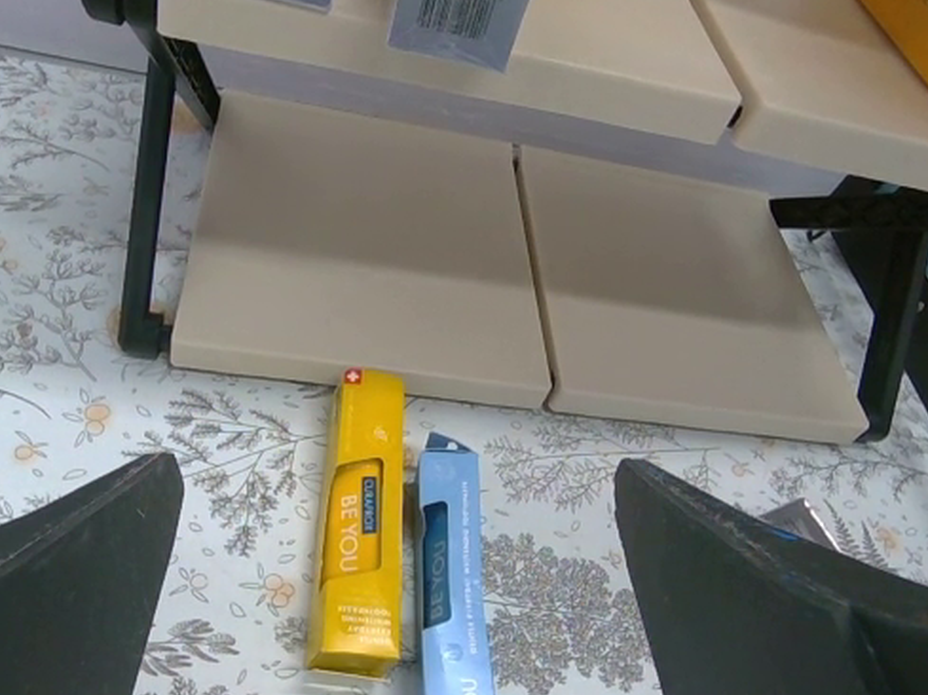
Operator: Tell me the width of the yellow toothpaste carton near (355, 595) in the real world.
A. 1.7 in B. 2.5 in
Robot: A. 1.7 in
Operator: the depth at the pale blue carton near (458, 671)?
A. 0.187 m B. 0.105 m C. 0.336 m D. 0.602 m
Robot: C. 0.336 m
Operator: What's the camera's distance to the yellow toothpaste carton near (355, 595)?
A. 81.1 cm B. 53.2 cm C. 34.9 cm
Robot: C. 34.9 cm
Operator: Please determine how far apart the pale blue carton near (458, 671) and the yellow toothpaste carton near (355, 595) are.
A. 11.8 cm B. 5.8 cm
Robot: B. 5.8 cm
